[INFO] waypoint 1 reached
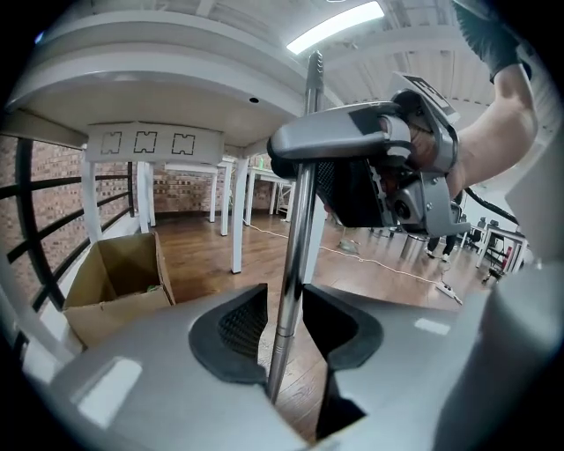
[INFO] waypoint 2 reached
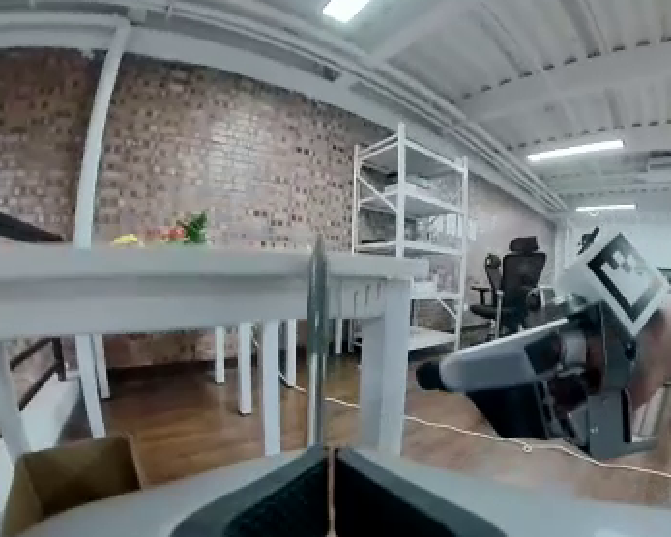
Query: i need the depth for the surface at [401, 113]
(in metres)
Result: 3.06 m
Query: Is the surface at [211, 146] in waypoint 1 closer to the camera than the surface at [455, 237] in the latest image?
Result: yes
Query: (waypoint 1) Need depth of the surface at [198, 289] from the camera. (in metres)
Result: 0.58 m
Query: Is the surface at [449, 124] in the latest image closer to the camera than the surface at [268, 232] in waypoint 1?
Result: no
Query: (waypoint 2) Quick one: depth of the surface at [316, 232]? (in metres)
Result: 2.48 m
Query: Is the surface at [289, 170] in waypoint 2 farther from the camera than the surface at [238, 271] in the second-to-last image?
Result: yes
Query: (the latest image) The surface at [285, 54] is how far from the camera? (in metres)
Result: 2.26 m
